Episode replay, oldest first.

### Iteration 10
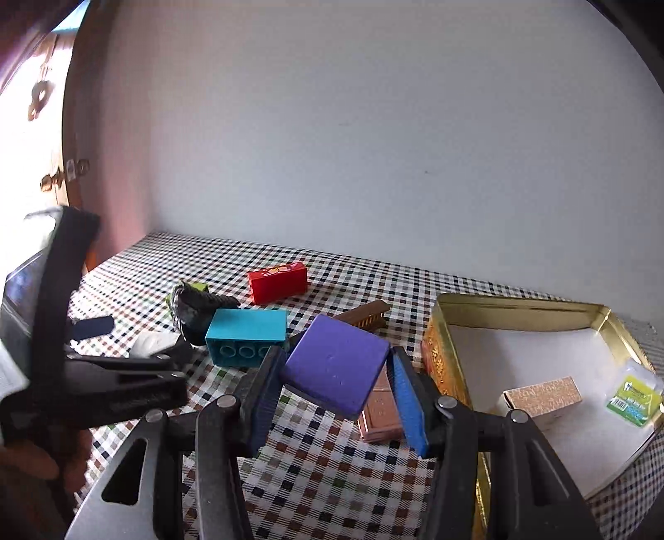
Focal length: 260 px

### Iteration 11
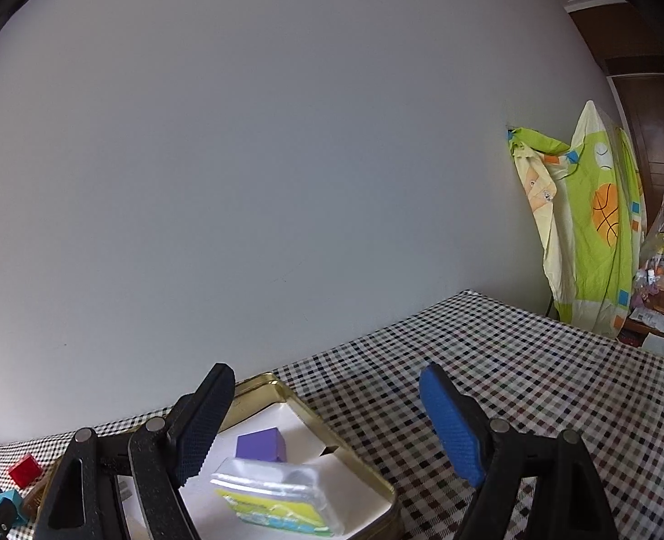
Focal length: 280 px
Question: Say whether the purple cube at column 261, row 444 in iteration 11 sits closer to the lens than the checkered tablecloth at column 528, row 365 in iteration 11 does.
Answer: Yes

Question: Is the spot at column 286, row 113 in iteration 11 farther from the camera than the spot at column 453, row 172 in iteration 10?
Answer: Yes

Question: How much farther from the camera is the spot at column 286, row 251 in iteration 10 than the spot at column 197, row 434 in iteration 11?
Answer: 31.3 centimeters

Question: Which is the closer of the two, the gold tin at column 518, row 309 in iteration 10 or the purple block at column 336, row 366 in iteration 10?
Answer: The purple block

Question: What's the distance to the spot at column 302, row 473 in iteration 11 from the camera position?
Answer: 13.2 centimeters

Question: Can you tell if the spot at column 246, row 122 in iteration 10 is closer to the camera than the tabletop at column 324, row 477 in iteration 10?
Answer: No

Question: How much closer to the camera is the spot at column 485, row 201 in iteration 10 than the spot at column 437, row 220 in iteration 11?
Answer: 15.9 centimeters

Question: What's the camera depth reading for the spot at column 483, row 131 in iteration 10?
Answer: 23.2 centimeters

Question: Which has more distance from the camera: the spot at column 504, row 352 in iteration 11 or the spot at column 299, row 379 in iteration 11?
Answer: The spot at column 299, row 379 in iteration 11

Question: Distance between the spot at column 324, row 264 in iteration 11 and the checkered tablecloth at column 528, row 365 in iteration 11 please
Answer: 29.1 centimeters

